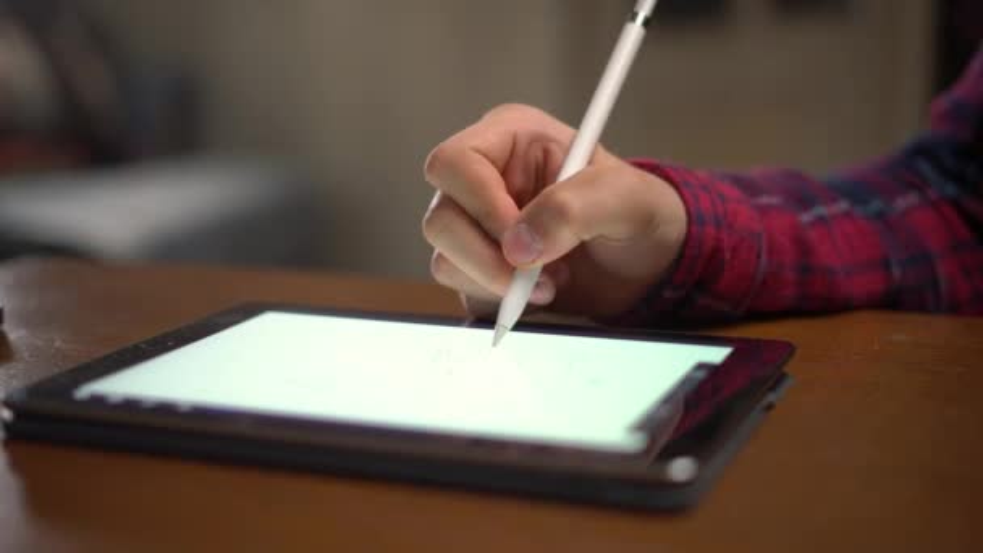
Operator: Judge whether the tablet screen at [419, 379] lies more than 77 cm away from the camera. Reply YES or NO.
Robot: NO
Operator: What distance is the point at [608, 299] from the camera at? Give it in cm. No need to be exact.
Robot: 69
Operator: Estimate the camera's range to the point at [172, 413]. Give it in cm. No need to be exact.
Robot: 51
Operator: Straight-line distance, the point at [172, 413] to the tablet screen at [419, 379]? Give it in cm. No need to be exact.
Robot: 8
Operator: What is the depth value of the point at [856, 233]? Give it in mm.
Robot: 778
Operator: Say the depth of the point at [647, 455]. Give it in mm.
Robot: 476
